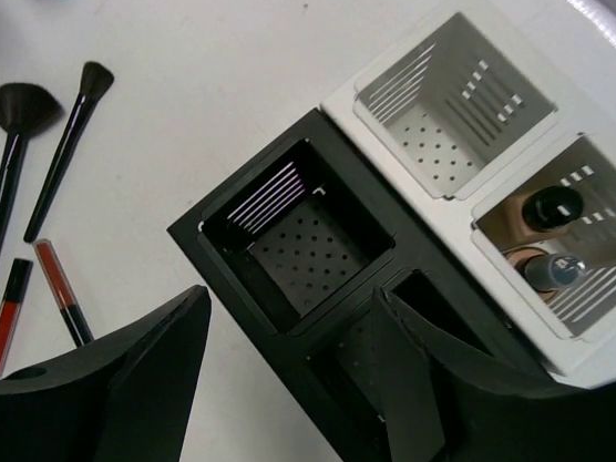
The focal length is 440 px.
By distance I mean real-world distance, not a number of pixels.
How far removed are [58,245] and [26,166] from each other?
0.082 m

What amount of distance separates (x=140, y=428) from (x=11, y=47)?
0.465 metres

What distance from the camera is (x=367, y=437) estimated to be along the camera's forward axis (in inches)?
8.38

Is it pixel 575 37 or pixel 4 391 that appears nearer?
pixel 4 391

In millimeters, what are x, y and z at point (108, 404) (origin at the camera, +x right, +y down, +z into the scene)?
(-36, 31, 75)

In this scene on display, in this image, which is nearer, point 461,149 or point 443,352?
point 443,352

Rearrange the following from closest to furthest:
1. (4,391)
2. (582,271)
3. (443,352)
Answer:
(4,391) < (443,352) < (582,271)

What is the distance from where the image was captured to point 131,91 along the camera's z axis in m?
0.398

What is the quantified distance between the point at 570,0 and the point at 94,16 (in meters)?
0.425

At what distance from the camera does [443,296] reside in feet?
0.714

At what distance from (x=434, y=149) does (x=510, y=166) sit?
0.372ft

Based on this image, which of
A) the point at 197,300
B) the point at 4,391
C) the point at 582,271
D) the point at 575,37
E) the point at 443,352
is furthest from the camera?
the point at 575,37

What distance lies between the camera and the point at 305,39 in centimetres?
38.8

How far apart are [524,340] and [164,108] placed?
339mm

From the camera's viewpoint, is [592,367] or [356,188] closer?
[356,188]

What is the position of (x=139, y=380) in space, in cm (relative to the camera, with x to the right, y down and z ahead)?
(-3.5, 3.1, 8.8)

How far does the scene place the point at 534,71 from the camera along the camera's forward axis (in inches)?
9.06

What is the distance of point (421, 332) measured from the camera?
0.101 m

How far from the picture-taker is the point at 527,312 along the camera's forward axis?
212 mm

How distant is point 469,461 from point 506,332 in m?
0.169

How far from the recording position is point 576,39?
363 millimetres

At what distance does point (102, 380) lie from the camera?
0.241 feet

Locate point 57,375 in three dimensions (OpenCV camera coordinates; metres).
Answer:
(-0.043, 0.025, 0.073)
